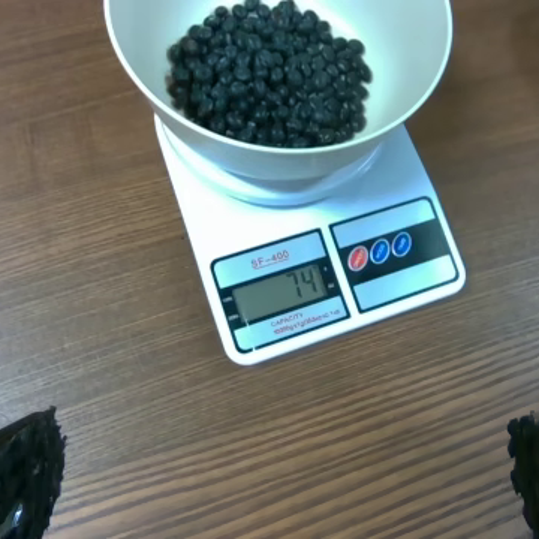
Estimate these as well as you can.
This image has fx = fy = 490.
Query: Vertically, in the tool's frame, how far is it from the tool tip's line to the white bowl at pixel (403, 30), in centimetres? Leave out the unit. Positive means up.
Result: +7.4
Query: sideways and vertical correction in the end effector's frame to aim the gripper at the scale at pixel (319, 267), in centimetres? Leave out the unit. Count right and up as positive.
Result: [+1.2, -5.1]
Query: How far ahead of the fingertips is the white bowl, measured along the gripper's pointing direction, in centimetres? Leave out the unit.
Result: 24.0
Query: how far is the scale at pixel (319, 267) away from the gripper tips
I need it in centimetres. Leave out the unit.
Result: 19.2
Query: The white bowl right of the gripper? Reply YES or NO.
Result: YES
